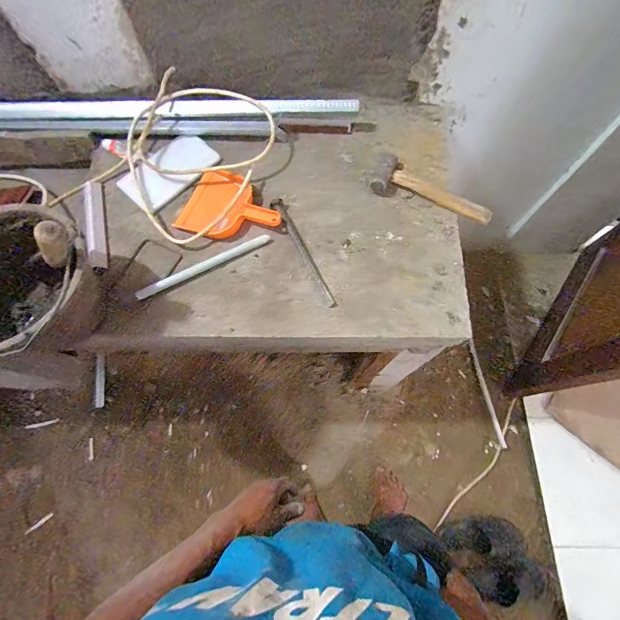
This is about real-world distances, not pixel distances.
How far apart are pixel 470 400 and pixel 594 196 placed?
82.1 centimetres

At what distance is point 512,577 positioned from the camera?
1068 millimetres

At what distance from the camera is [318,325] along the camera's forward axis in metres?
0.663

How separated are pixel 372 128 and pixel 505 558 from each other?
1.313 meters

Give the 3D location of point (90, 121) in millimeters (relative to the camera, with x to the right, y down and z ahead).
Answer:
(-501, -429, 800)

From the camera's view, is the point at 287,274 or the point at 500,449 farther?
the point at 500,449

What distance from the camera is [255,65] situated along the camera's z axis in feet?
2.517

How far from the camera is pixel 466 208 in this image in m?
0.721

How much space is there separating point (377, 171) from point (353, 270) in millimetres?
248

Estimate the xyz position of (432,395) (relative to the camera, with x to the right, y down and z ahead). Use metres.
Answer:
(0.442, 0.310, 1.265)

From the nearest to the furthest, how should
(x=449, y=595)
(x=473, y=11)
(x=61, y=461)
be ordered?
1. (x=473, y=11)
2. (x=449, y=595)
3. (x=61, y=461)

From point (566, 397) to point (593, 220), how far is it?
2.118 feet

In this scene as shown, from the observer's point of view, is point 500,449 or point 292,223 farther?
point 500,449

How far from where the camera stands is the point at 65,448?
1208 millimetres

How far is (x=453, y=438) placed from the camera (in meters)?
1.232

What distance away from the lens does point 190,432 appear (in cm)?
126.1

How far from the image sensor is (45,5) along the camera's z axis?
0.649m

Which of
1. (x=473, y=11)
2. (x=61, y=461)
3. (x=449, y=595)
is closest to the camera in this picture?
(x=473, y=11)

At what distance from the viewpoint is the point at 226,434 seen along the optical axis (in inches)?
49.99

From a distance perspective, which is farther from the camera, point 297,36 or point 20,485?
point 20,485

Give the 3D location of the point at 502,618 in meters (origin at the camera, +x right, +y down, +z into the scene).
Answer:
(0.571, 0.914, 1.038)

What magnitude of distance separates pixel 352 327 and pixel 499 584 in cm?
103.4

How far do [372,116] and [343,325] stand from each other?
52.8cm
